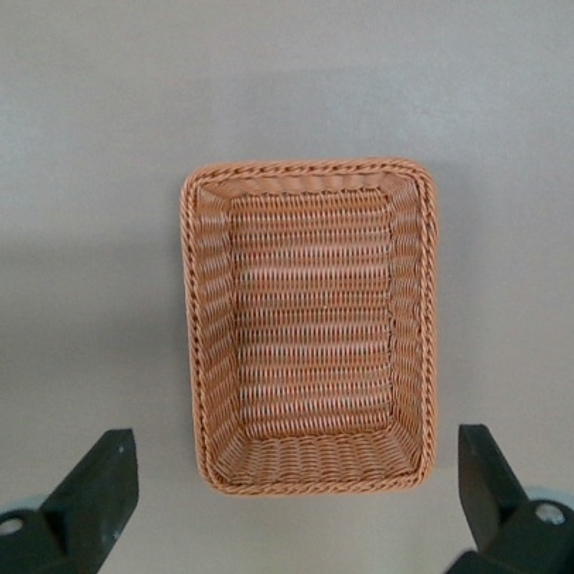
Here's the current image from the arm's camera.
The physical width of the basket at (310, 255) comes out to 241 mm.
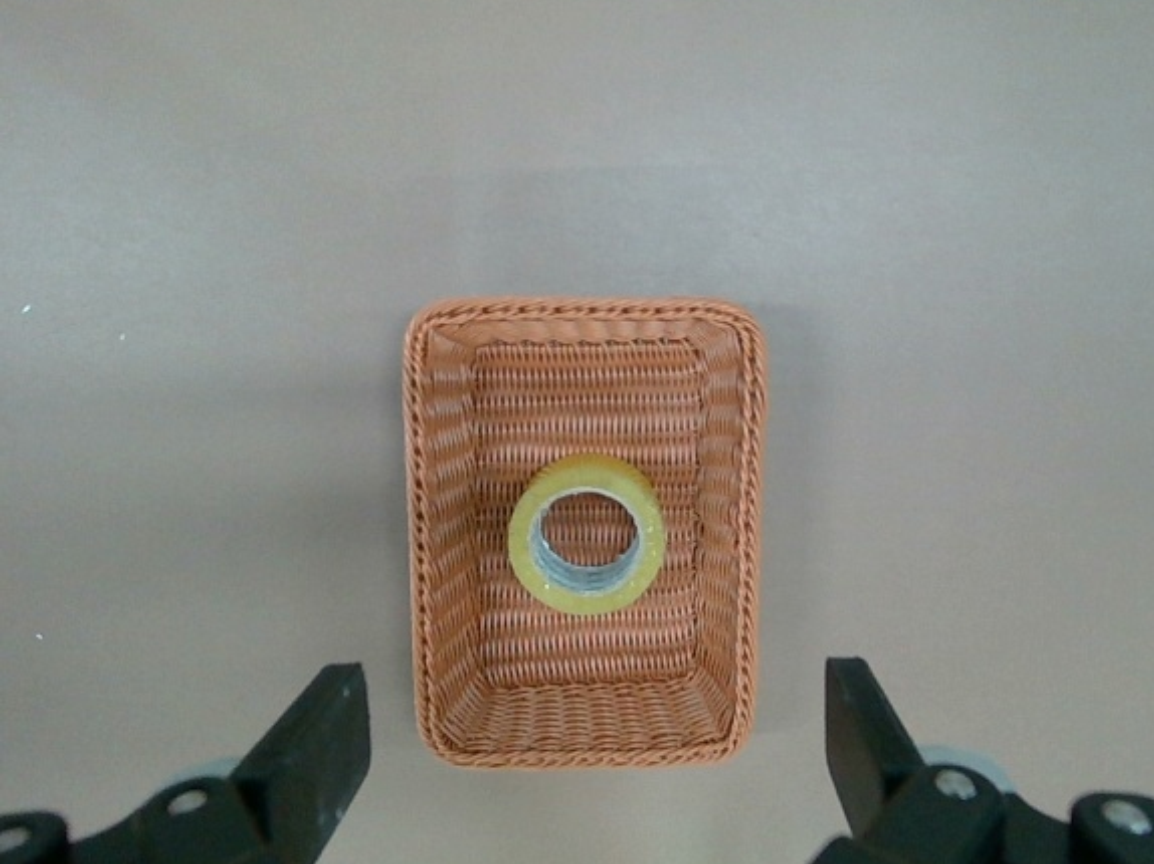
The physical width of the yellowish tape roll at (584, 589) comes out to 110 mm.
